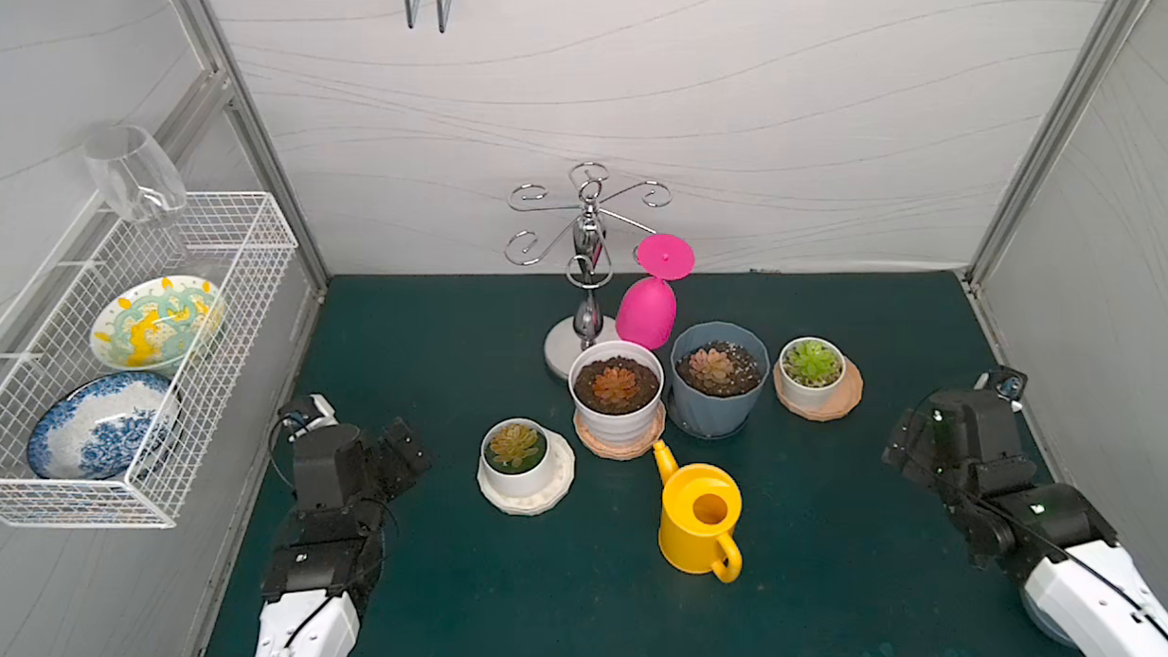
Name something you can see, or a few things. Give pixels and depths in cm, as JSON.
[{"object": "white ribbed pot red succulent", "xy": [617, 384], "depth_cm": 95.8}, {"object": "white wire basket", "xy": [92, 404], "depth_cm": 63.3}, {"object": "chrome glass holder stand", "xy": [590, 266], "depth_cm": 95.2}, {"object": "white faceted saucer", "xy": [562, 477], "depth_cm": 98.1}, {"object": "grey-blue pot pink succulent", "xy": [716, 369], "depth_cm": 98.0}, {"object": "clear drinking glass", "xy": [133, 178], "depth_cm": 71.6}]
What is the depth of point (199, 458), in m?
0.63
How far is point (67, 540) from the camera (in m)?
0.70
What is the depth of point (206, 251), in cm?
82.1
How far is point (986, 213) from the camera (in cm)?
118.6
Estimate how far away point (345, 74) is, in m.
0.98
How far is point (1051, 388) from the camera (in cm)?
109.6
